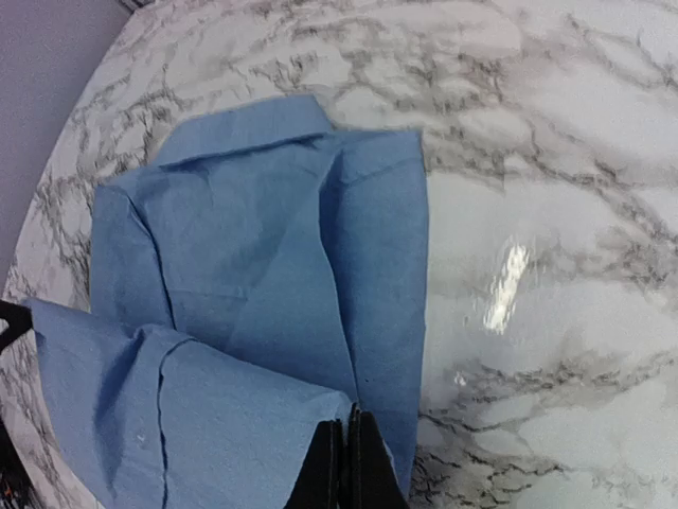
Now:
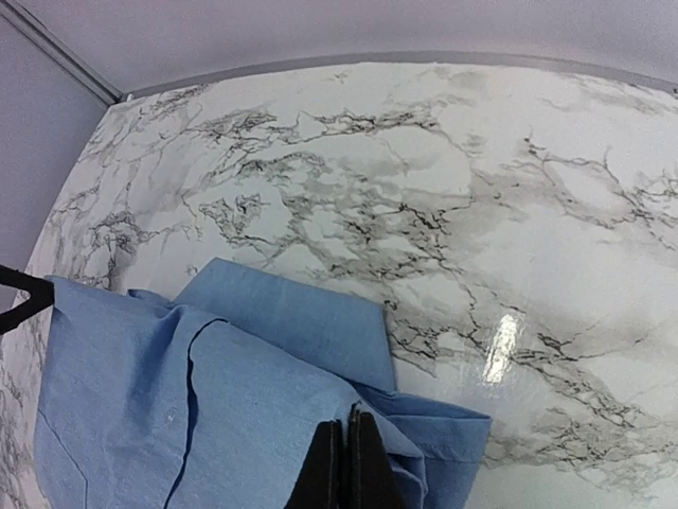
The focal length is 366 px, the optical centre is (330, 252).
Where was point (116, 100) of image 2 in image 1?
[140, 5]
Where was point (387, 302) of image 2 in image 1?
[452, 128]
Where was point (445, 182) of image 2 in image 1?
[499, 39]
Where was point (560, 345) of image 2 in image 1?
[615, 171]
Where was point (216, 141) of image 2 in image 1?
[264, 16]
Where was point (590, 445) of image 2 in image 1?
[652, 266]
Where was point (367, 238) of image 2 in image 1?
[428, 78]
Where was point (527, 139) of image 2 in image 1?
[569, 14]
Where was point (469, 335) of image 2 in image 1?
[534, 157]
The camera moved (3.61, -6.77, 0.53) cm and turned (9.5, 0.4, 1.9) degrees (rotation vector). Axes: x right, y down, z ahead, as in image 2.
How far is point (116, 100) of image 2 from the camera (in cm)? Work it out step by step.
Same point in image 1: (140, 5)
Lens distortion: too large to triangulate
Depth by eye ≈ 57.3 cm
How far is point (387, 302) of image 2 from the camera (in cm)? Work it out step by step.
Same point in image 1: (452, 128)
Lens distortion: too large to triangulate
Depth by eye ≈ 19.9 cm
